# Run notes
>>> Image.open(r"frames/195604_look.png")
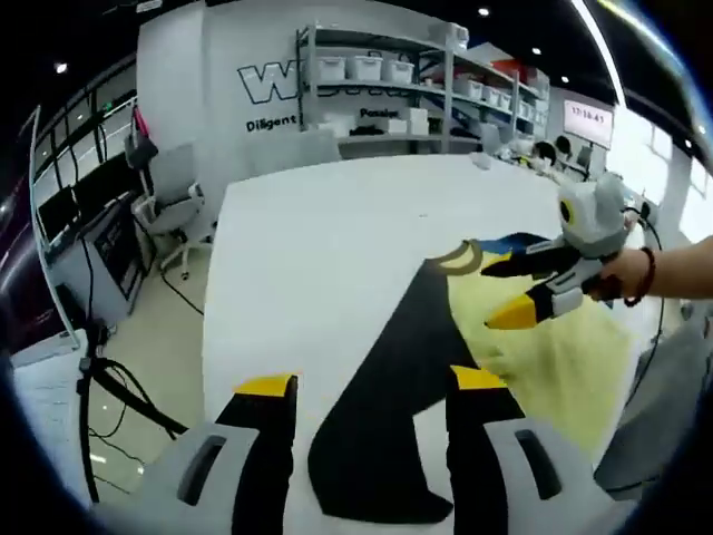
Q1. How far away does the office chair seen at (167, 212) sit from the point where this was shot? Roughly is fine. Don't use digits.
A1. One thousand four hundred twenty-one millimetres

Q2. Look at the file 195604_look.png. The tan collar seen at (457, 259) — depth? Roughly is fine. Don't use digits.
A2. Four hundred millimetres

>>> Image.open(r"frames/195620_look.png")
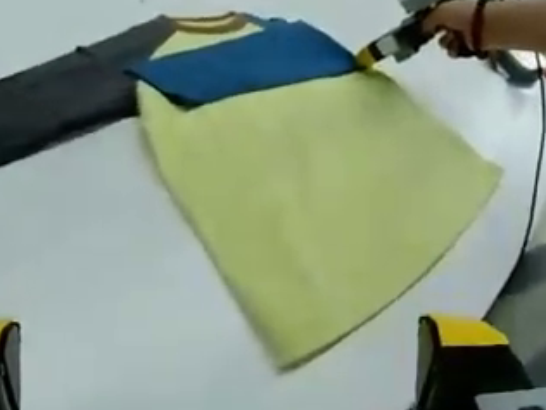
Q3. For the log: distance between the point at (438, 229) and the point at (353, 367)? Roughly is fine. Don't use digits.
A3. One hundred fifty-eight millimetres

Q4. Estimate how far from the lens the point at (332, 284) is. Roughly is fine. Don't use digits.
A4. Two hundred forty-three millimetres

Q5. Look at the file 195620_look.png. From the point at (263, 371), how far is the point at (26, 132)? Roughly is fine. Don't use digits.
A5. Two hundred fifty-two millimetres

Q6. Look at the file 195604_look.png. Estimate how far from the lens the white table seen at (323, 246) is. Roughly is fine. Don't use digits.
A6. Four hundred thirty-nine millimetres

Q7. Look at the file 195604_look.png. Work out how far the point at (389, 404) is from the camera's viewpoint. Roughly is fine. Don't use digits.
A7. Two hundred sixteen millimetres

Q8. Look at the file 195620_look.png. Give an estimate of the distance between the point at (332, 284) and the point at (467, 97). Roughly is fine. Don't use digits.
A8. Four hundred eighty millimetres

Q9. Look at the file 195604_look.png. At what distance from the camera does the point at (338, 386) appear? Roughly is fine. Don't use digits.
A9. Two hundred thirty-three millimetres

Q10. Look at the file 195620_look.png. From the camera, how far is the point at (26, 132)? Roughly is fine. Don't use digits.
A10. Two hundred forty-five millimetres

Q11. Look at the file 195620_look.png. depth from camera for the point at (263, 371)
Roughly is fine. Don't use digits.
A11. One hundred ninety-three millimetres

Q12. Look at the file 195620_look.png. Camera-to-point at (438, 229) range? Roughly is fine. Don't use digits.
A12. Three hundred seven millimetres

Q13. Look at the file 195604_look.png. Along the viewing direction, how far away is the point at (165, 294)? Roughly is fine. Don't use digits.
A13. One thousand three hundred thirty-nine millimetres

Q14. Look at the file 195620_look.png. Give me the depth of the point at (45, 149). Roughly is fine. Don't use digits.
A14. Two hundred forty-six millimetres

